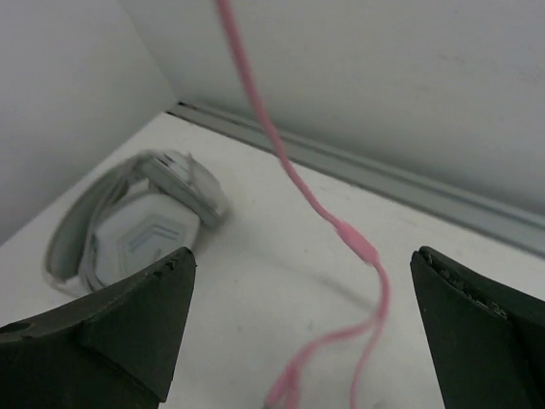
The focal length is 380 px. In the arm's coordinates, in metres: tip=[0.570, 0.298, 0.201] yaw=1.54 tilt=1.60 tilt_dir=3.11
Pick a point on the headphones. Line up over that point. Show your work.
Headphones: pixel (147, 209)
Going straight down, the gripper lands at: (370, 404)
Offset right in the image ≈ -0.187 m
Offset up in the image ≈ 0.161 m
Image right, in the arm's axes = (cos(yaw), sin(yaw)) = (cos(1.54), sin(1.54)) = (0.031, 1.000)
Image up, in the arm's axes = (-sin(yaw), cos(yaw)) = (-1.000, 0.031)
Move = offset right × image right + offset up × image up = -0.187 × (0.031, 1.000) + 0.161 × (-1.000, 0.031) = (-0.167, -0.182) m
Target = tip + move = (0.570, 0.298) + (-0.167, -0.182) = (0.403, 0.116) m
Length of the move = √((-0.167)² + (-0.182)²) = 0.247 m
Lined up already (within 0.02 m)? 0.247 ≥ 0.02, so no
